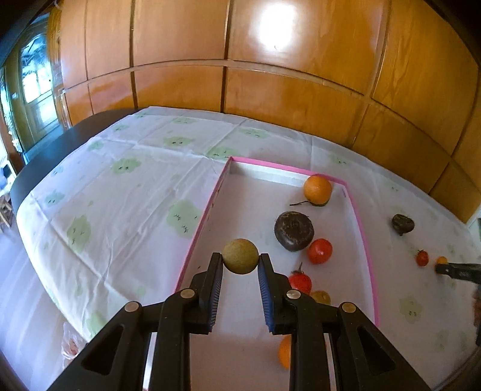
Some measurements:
[request] In 'from the camera, the small yellowish fruit at 320,296 is on the ___ of the round tan fruit at 240,256', which option is incorrect, right or left?
[reply] left
[request] If a radar at the camera scanned the scene, which of the round tan fruit at 240,256 or the dark brown fruit at 293,231 would give the longer echo delay?
[reply] the dark brown fruit
[request] Would a gripper nudging the small yellowish fruit at 320,296 straight to the image's closest side edge push it left or right?
[reply] right
[request] If a robot cleared objects in order of distance from the camera, farthest first, would the dark brown fruit at 293,231 be cleared before the round tan fruit at 240,256?
[reply] yes
